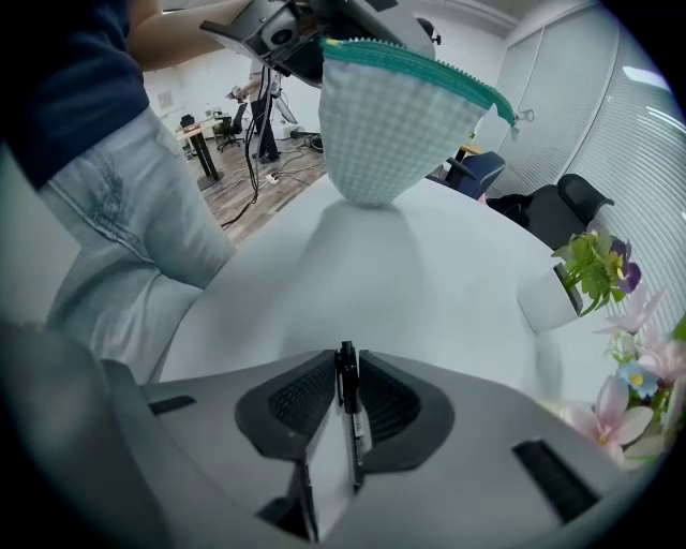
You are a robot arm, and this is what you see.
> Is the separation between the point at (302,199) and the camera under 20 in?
yes
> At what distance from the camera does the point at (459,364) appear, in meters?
Estimated at 0.117 m.
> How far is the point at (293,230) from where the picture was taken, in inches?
The depth is 7.3 in.
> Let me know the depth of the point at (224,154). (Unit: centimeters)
217.2 cm from the camera.
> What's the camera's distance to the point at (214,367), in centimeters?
About 9.7 cm from the camera.
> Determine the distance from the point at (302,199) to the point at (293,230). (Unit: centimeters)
Around 6.5 cm, point to point.
